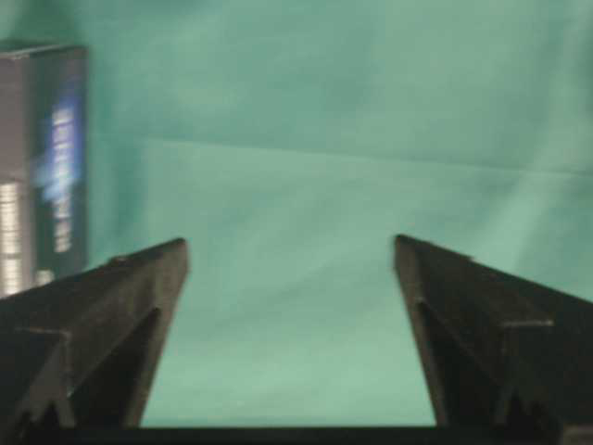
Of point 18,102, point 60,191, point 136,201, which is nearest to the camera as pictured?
point 18,102

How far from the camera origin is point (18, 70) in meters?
0.277

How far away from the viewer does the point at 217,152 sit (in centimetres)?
37.5

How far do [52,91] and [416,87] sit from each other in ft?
0.669

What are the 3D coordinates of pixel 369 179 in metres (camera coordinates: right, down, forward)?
(0.048, -0.032, 0.379)

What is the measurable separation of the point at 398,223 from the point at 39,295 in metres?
0.307

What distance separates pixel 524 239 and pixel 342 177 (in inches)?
4.94

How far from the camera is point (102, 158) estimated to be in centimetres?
37.8

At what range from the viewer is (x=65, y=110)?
0.329 m

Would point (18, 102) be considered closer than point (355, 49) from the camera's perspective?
Yes

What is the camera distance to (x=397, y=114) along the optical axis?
0.365 m

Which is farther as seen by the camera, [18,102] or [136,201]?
[136,201]

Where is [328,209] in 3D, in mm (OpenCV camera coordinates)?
(23, -13, 386)

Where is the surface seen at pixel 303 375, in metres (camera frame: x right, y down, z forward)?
(0.007, 0.103, 0.426)

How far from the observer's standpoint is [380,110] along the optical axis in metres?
0.365

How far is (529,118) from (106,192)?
0.267 m

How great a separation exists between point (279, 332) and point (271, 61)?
0.180 metres

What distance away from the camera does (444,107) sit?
36.3 cm

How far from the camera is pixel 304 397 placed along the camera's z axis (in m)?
0.432

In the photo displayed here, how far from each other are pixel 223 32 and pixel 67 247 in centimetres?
15.7

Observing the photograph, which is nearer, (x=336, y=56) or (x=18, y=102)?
(x=18, y=102)

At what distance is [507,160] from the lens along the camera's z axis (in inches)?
14.68

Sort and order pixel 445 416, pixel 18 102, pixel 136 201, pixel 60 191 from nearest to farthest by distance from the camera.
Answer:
pixel 445 416 < pixel 18 102 < pixel 60 191 < pixel 136 201
